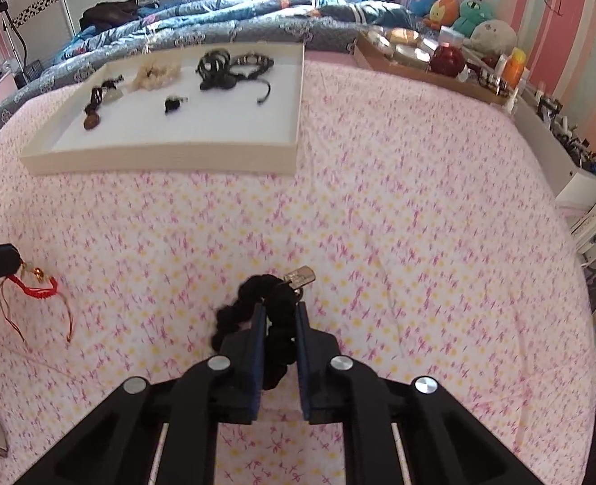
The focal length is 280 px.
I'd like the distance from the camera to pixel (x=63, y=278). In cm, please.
16.0 centimeters
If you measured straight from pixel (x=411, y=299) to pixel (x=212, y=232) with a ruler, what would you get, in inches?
5.8 inches
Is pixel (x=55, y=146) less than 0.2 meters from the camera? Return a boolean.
false
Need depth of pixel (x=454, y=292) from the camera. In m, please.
0.178 meters
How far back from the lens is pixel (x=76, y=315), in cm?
14.9 centimeters
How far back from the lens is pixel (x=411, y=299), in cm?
17.6 centimeters
